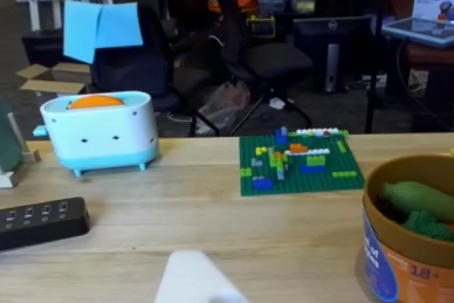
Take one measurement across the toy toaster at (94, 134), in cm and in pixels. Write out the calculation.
Real size ≈ 9.9 cm
Opposite edges: (91, 94), (98, 168)
Size in pixels = sqrt((98 - 91)^2 + (168 - 94)^2) = 74 px
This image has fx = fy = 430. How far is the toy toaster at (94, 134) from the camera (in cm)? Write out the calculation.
Depth = focal length * real size / size in pixels = 430 * 9.9 / 74 = 57.5 cm
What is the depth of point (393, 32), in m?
1.63
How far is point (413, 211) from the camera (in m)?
0.40
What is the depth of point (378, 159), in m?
0.63
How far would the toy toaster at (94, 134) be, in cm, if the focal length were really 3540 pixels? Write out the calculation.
Depth = focal length * real size / size in pixels = 3540 * 9.9 / 74 = 473.6 cm
